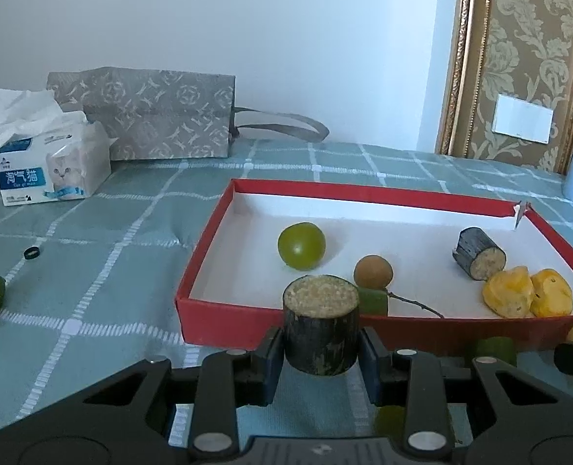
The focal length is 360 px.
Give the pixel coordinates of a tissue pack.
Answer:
(49, 162)

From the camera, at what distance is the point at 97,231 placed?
31.5cm

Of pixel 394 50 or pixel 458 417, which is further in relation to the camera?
pixel 394 50

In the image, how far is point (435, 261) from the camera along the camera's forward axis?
29.5 centimetres

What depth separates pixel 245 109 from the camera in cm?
57.2

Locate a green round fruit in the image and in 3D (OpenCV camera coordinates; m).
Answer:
(301, 246), at (0.011, 0.010, 0.258)

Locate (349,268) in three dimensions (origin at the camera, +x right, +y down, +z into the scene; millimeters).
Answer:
(49, 28, 281)

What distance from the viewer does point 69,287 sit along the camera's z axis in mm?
240

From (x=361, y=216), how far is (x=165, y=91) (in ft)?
1.049

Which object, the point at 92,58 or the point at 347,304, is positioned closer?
the point at 347,304

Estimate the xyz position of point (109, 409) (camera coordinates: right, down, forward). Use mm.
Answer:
(-39, 37, 66)

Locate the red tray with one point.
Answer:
(276, 323)

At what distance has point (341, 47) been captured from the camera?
71.4 centimetres

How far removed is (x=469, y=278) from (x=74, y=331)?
30.0 cm

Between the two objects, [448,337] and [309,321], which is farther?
[448,337]

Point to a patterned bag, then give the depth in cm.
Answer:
[154, 118], 47.2 cm

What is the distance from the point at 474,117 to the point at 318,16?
400 millimetres

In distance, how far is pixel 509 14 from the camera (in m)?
0.583

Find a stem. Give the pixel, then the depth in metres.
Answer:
(414, 302), 0.244 metres

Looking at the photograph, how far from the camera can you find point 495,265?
10.40 inches

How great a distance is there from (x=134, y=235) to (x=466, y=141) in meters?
0.689

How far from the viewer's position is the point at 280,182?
358 mm
